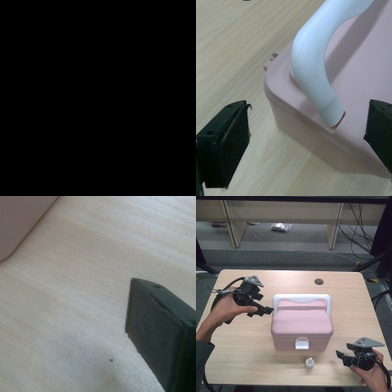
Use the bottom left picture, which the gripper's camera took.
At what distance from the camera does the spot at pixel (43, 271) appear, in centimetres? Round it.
Looks like 16 cm.

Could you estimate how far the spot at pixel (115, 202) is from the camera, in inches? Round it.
7 in, roughly.

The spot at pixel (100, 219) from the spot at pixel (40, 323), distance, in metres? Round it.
Somewhere around 0.08 m.

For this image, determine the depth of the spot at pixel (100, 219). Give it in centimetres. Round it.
I'd estimate 18 cm.

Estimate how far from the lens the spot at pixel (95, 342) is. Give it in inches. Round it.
Its depth is about 6 in.

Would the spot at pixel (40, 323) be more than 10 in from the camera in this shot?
nope

